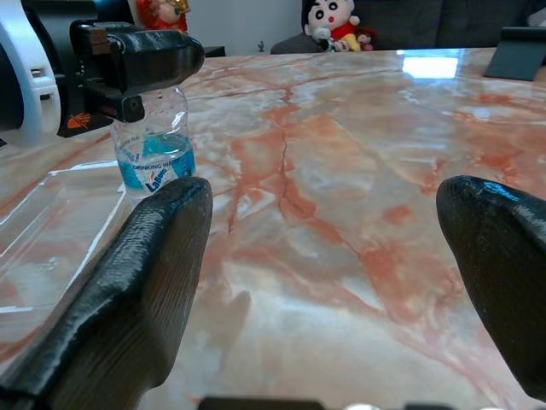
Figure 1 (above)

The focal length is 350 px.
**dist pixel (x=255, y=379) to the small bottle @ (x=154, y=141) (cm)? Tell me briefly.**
Straight-line distance, pixel (x=255, y=379) to the small bottle @ (x=154, y=141): 15.2 cm.

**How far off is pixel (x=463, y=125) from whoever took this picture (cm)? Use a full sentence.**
The range from the camera to pixel (x=463, y=125) is 38.5 cm.

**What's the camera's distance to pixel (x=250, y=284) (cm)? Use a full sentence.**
From the viewpoint of this photo, pixel (x=250, y=284) is 21.6 cm away.

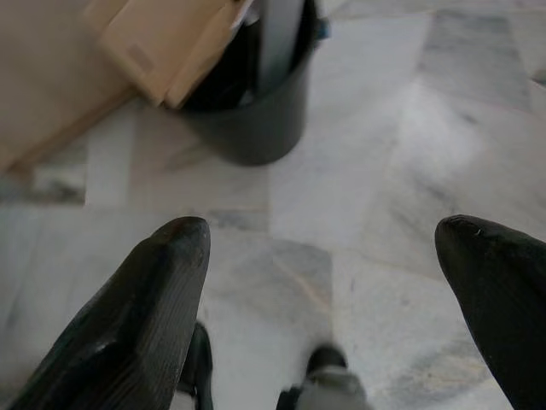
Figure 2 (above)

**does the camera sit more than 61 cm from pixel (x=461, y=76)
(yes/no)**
yes

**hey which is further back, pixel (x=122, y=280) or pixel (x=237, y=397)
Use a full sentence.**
Between pixel (x=237, y=397) and pixel (x=122, y=280), the one that lies farther from the camera is pixel (x=237, y=397).

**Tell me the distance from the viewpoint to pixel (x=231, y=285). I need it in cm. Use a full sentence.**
From the viewpoint of this photo, pixel (x=231, y=285) is 68.3 cm away.

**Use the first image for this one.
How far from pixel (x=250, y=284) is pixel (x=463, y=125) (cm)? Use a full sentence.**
The distance separating pixel (x=463, y=125) and pixel (x=250, y=284) is roughly 31.4 cm.

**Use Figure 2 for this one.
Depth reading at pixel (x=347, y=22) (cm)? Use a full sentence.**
Pixel (x=347, y=22) has a depth from the camera of 82.7 cm.

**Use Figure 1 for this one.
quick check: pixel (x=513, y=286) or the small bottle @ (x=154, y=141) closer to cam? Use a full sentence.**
Of the two, pixel (x=513, y=286) and the small bottle @ (x=154, y=141), the one nearest the camera is pixel (x=513, y=286).

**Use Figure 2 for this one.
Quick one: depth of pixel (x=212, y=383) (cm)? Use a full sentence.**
In camera coordinates, pixel (x=212, y=383) has a depth of 64.0 cm.

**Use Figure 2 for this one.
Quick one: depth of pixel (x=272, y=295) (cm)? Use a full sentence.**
From the lens, pixel (x=272, y=295) is about 66.4 cm away.

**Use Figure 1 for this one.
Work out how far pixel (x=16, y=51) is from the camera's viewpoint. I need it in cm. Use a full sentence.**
The range from the camera to pixel (x=16, y=51) is 12.8 cm.

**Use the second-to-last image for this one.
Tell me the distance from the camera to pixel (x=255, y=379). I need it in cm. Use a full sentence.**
The camera sees pixel (x=255, y=379) at a depth of 16.4 cm.

